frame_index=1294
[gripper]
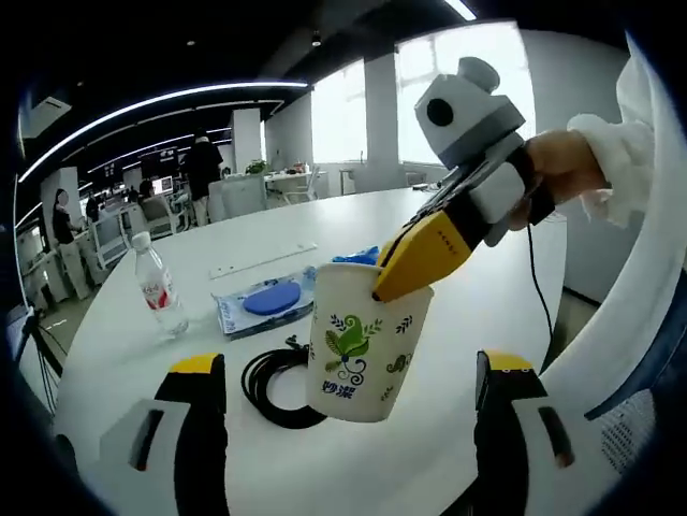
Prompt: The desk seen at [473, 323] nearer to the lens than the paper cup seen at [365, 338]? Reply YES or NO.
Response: NO.

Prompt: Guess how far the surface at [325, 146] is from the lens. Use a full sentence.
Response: The depth of the surface at [325, 146] is 161.4 inches.

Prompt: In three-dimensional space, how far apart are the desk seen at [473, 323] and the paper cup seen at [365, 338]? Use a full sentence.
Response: Measured in 3D, the distance from the desk seen at [473, 323] to the paper cup seen at [365, 338] is 11.4 inches.

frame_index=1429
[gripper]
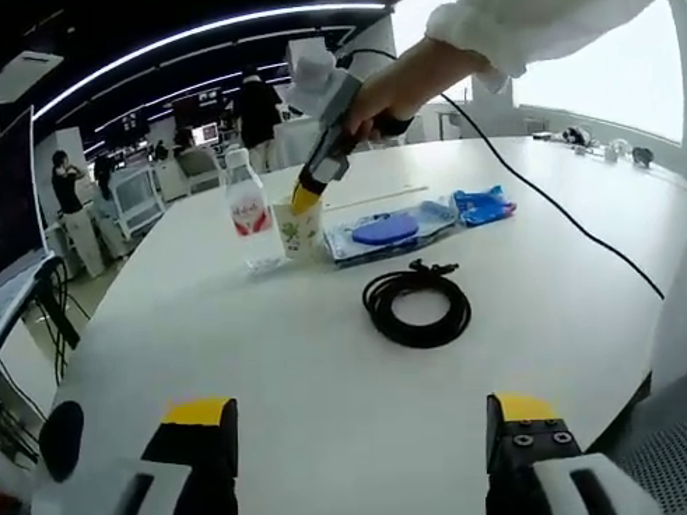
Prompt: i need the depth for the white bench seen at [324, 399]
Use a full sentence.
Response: The white bench seen at [324, 399] has a depth from the camera of 8.7 inches.

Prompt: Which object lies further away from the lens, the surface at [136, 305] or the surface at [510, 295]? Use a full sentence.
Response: When the surface at [136, 305] and the surface at [510, 295] are compared by camera distance, the farther is the surface at [136, 305].

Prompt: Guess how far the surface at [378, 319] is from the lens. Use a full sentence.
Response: The camera is separated from the surface at [378, 319] by 11.2 inches.

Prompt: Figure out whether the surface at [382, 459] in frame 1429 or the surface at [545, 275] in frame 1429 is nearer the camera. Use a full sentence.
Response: Comparing the surface at [545, 275] in frame 1429 with the surface at [382, 459] in frame 1429, the nearer to the camera is the surface at [382, 459] in frame 1429.

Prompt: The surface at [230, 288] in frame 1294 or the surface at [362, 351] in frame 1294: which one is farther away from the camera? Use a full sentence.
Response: From the camera's viewpoint, the farther of the surface at [230, 288] in frame 1294 and the surface at [362, 351] in frame 1294 is the surface at [230, 288] in frame 1294.

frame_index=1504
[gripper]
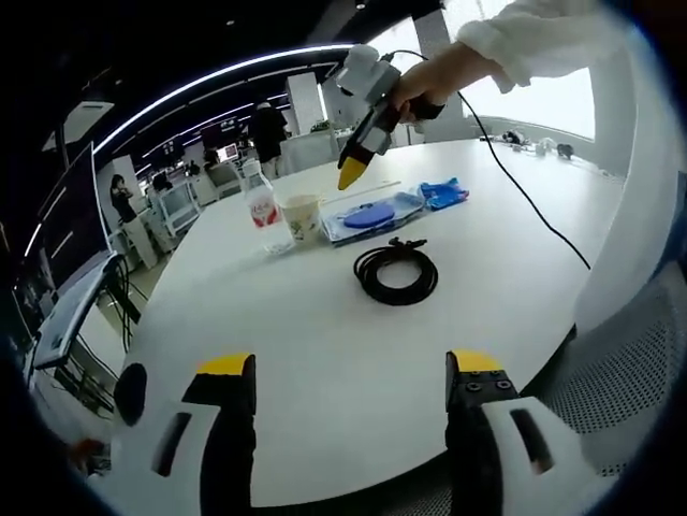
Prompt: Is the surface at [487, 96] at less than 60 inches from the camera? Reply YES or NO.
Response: NO.

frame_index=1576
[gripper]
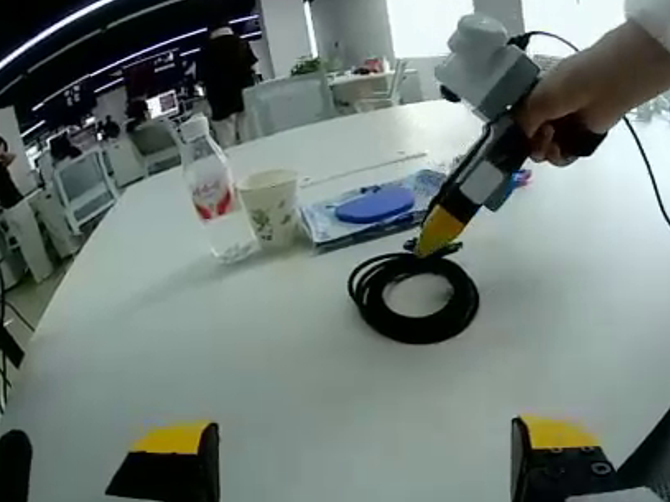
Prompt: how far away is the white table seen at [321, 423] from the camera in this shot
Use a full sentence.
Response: Along the camera's viewing axis, the white table seen at [321, 423] is 8.2 inches out.

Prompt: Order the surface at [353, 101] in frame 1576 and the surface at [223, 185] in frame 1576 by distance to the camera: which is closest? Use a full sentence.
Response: Depth-wise, of the surface at [353, 101] in frame 1576 and the surface at [223, 185] in frame 1576, the nearer is the surface at [223, 185] in frame 1576.

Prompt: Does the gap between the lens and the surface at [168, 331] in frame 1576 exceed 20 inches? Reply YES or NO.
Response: NO.

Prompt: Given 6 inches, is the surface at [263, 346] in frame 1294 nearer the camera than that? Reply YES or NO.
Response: NO.

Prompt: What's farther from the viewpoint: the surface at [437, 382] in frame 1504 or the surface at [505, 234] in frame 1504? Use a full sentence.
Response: For the surface at [437, 382] in frame 1504 versus the surface at [505, 234] in frame 1504, the deeper object is the surface at [505, 234] in frame 1504.

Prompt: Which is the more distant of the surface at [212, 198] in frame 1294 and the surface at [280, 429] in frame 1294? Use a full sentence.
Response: Of the pair the surface at [212, 198] in frame 1294 and the surface at [280, 429] in frame 1294, the one farther out is the surface at [212, 198] in frame 1294.

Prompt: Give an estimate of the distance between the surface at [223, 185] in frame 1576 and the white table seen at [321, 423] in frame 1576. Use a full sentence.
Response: The direct distance between the surface at [223, 185] in frame 1576 and the white table seen at [321, 423] in frame 1576 works out to 10.7 inches.

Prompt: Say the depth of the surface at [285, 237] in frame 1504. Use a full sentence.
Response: From the lens, the surface at [285, 237] in frame 1504 is about 16.3 inches away.

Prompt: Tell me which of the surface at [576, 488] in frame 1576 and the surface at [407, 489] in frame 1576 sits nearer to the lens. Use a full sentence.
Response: Of the surface at [576, 488] in frame 1576 and the surface at [407, 489] in frame 1576, nearest the camera position is the surface at [576, 488] in frame 1576.

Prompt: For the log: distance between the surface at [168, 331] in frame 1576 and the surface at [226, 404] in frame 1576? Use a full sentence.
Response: The segment joining the surface at [168, 331] in frame 1576 and the surface at [226, 404] in frame 1576 has a length of 5.1 inches.

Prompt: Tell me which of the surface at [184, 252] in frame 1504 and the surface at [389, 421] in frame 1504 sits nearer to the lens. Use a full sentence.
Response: Comparing how far the surface at [184, 252] in frame 1504 and the surface at [389, 421] in frame 1504 are from the camera, the nearer is the surface at [389, 421] in frame 1504.

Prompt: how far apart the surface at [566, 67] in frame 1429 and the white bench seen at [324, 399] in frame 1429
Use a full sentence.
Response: A straight line from the surface at [566, 67] in frame 1429 to the white bench seen at [324, 399] in frame 1429 would be 115.5 inches long.

